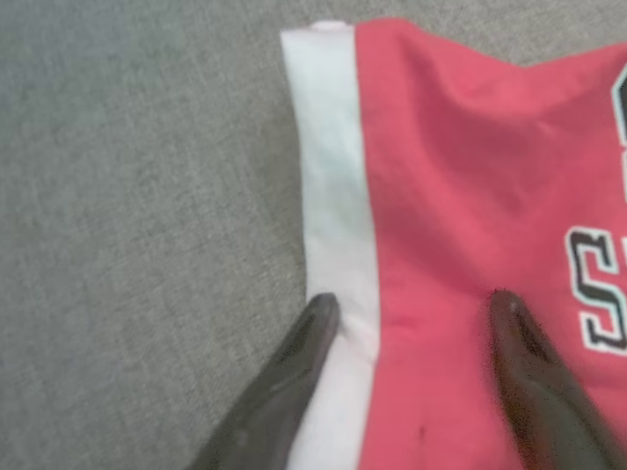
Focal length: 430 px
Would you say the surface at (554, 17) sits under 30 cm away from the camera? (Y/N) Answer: Y
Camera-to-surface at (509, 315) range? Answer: about 8.5 cm
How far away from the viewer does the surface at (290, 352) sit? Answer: about 9.0 cm
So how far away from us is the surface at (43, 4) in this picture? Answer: about 14.0 cm
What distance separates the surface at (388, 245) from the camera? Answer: about 9.7 cm
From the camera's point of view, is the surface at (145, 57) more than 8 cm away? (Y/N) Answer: Y
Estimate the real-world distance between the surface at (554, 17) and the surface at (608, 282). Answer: about 8.4 cm
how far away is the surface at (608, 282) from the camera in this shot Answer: about 7.5 cm
